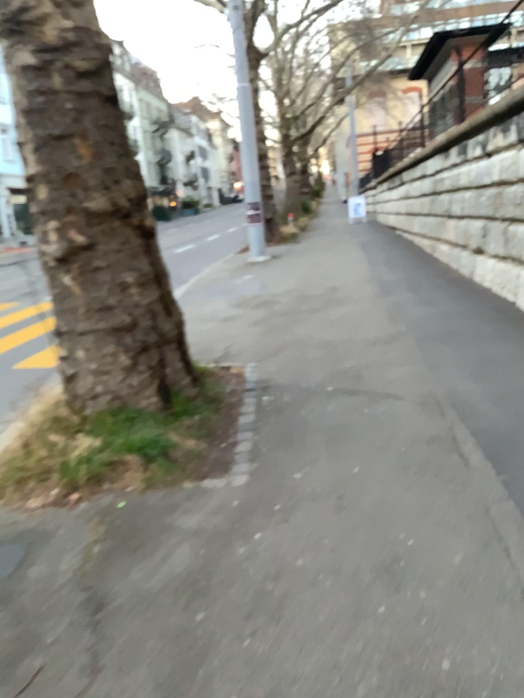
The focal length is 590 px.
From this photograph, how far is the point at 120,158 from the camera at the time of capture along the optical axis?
3838mm

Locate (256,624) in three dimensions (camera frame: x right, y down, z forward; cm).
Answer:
(-2, 103, 213)

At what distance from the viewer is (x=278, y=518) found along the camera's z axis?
284cm

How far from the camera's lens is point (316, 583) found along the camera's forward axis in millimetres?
2314

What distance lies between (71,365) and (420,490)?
2.33 m

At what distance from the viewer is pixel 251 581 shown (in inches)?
93.8

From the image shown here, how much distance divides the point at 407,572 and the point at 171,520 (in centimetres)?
118

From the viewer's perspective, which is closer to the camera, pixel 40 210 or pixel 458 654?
pixel 458 654

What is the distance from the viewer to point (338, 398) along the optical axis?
14.0 feet

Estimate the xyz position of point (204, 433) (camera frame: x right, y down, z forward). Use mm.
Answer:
(-376, 618, 3939)

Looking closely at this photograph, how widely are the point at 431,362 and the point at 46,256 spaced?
3.02m

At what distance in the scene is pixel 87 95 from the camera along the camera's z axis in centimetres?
364

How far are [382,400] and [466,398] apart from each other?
564 mm

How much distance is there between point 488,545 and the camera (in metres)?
2.40

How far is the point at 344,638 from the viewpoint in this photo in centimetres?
201

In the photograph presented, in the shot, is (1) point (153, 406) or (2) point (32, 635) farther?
(1) point (153, 406)

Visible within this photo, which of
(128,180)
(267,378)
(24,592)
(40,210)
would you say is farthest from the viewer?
(267,378)

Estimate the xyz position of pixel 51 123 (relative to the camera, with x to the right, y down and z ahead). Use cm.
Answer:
(-126, -132, 355)

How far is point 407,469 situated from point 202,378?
2198 mm

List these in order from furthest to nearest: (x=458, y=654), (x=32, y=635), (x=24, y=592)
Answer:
1. (x=24, y=592)
2. (x=32, y=635)
3. (x=458, y=654)

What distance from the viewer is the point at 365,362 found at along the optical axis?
4.93 m

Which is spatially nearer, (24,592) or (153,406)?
(24,592)

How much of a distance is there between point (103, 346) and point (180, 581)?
183cm
